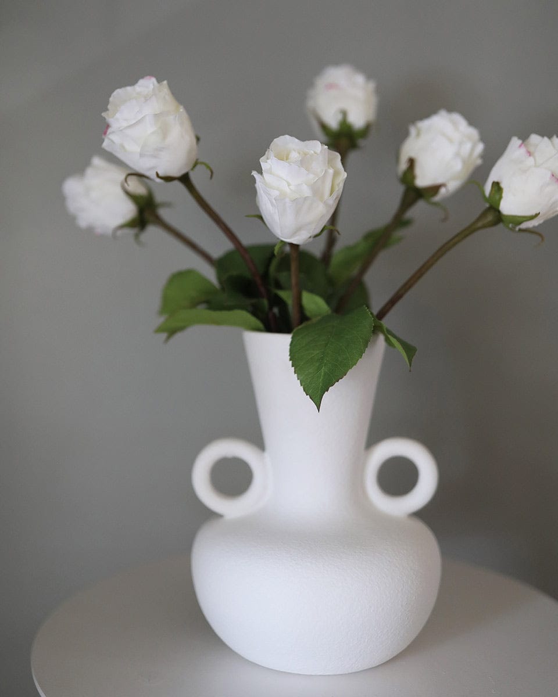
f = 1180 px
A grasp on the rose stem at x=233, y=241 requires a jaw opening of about 0.005 m.
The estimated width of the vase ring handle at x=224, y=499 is 0.048 m.
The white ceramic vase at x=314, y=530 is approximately 0.131 m in width.
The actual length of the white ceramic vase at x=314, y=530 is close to 0.197 m.
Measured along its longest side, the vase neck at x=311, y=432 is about 0.107 m.
